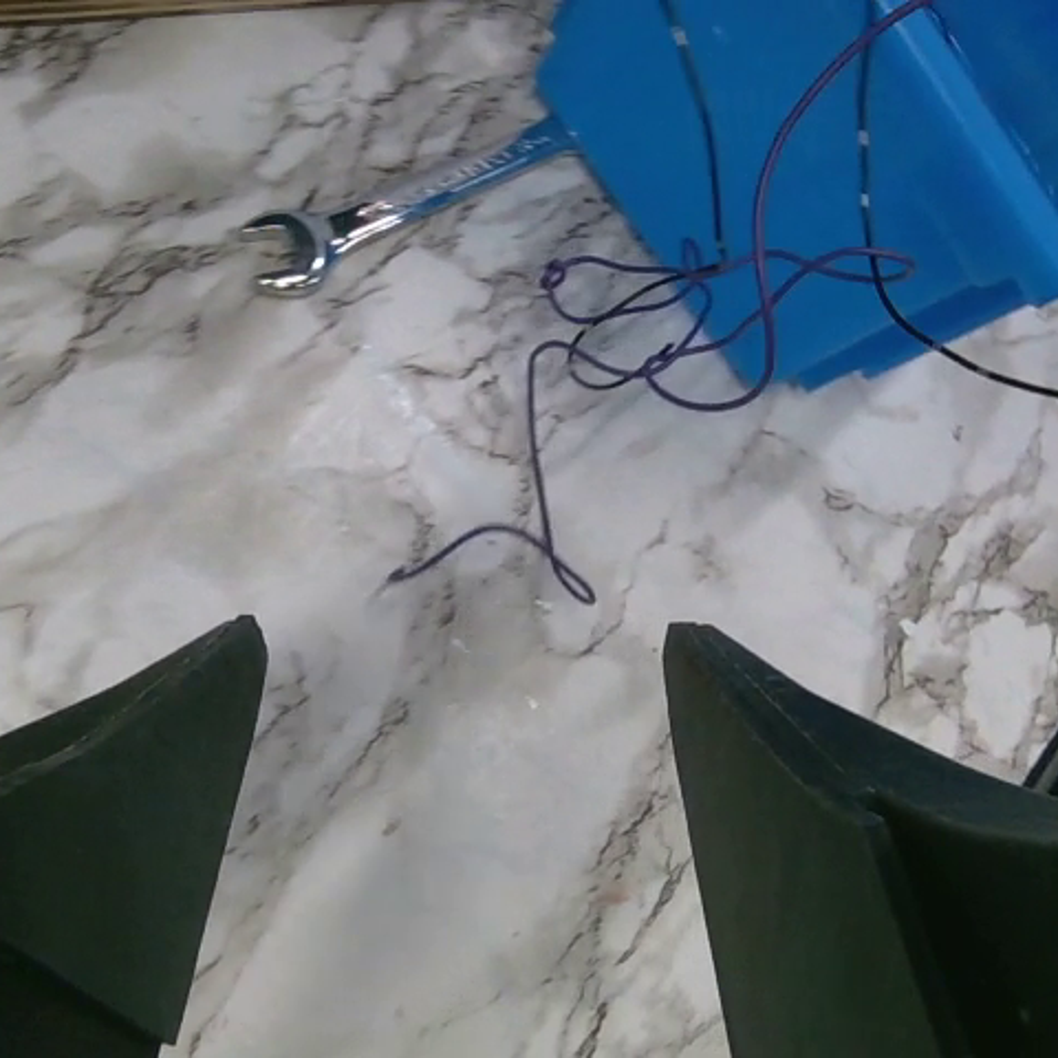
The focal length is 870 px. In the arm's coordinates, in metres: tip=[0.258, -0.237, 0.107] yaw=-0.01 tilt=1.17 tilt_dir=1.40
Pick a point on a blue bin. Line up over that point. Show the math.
Blue bin: at (1017, 170)
Spot straight below the gripper: (364, 691)
Gap right in the image ≈ 0.114 m
Gap up in the image ≈ 0.105 m
Image right, in the arm's axes = (cos(yaw), sin(yaw)) = (cos(-0.01), sin(-0.01)) = (1.000, -0.010)
Image up, in the arm's axes = (-sin(yaw), cos(yaw)) = (0.010, 1.000)
Move = gap right * image right + gap up * image up = 0.114 * (1.000, -0.010) + 0.105 * (0.010, 1.000) = (0.115, 0.104) m
Goal = tip + move = (0.258, -0.237) + (0.115, 0.104) = (0.373, -0.133) m
Length of the move = sqrt(0.115^2 + 0.104^2) = 0.155 m
Already lined up (within 0.02 m)? 0.155 >= 0.02, so no
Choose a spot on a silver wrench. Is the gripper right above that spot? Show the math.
Silver wrench: at (316, 236)
Spot straight below the gripper: (364, 691)
Gap right in the image ≈ -0.021 m
Gap up in the image ≈ 0.127 m
Image right, in the arm's axes = (cos(yaw), sin(yaw)) = (cos(-0.01), sin(-0.01)) = (1.000, -0.010)
Image up, in the arm's axes = (-sin(yaw), cos(yaw)) = (0.010, 1.000)
Move = gap right * image right + gap up * image up = -0.021 * (1.000, -0.010) + 0.127 * (0.010, 1.000) = (-0.020, 0.127) m
Goal = tip + move = (0.258, -0.237) + (-0.020, 0.127) = (0.238, -0.110) m
Length of the move = sqrt((-0.020)^2 + 0.127^2) = 0.129 m
Lined up (within 0.02 m)? 0.129 >= 0.02, so no
